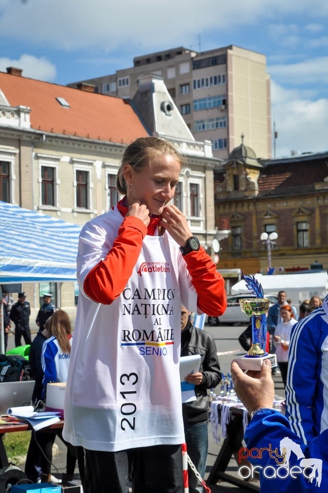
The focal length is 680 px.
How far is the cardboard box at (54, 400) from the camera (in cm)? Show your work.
Edges: (64, 383), (62, 418)
Actual span ≈ 32.7 cm
Span in the image = √((64 - 62)² + (418 - 383)²) = 35 px
Distance = focal length · actual span / span in the image = 680 · 32.7 / 35 = 635.3 cm
